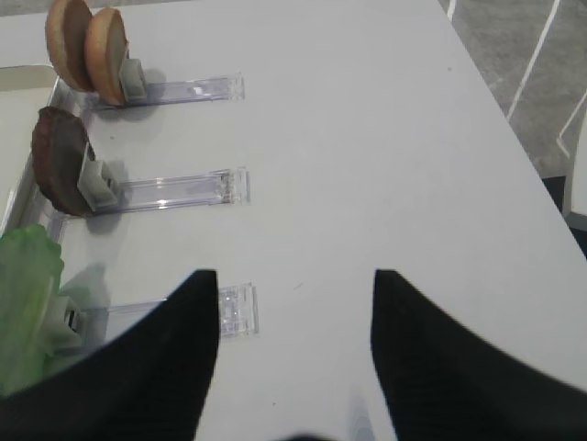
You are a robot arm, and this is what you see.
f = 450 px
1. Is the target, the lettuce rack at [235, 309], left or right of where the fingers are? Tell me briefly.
Horizontally, the lettuce rack at [235, 309] is offset from the gripper to the left.
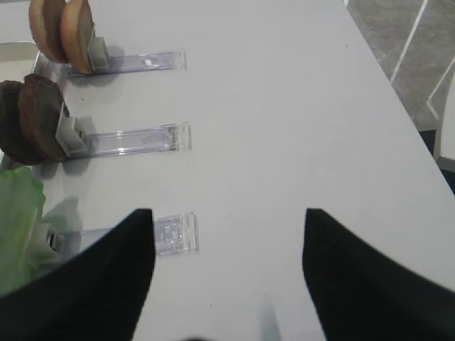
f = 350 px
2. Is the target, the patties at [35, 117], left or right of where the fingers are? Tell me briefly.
Horizontally, the patties at [35, 117] is offset from the gripper to the left.
